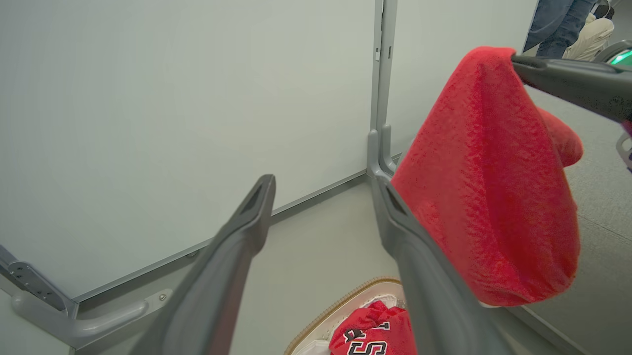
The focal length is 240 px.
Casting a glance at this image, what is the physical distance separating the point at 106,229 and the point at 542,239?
0.753 meters

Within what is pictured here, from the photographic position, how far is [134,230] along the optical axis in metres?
0.572

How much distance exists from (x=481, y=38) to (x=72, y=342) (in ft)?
5.240

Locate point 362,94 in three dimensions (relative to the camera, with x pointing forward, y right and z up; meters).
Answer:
(0.765, 0.139, 0.296)

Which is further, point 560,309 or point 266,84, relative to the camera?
point 266,84

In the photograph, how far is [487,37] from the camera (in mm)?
961

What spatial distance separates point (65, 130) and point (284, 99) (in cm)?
45.8

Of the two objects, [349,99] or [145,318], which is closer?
[145,318]

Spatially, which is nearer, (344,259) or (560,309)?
(560,309)

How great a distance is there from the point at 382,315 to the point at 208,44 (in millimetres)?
661

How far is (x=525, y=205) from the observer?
15.3 centimetres

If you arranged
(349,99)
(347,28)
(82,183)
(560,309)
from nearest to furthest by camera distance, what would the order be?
1. (560,309)
2. (82,183)
3. (347,28)
4. (349,99)

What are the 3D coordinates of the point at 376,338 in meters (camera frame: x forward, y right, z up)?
(0.429, 0.105, -0.279)

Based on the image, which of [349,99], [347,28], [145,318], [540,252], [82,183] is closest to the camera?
[540,252]

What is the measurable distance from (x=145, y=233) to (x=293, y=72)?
1.838 ft

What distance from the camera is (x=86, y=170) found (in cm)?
46.7

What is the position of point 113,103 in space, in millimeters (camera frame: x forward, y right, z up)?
(443, -399, 163)

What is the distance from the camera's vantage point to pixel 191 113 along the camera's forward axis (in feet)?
1.736

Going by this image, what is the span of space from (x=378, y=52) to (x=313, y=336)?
774 mm

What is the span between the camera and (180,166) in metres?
0.567

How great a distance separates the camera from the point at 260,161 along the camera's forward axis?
2.217 feet

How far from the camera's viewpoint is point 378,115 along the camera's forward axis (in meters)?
0.843

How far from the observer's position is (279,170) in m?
0.721
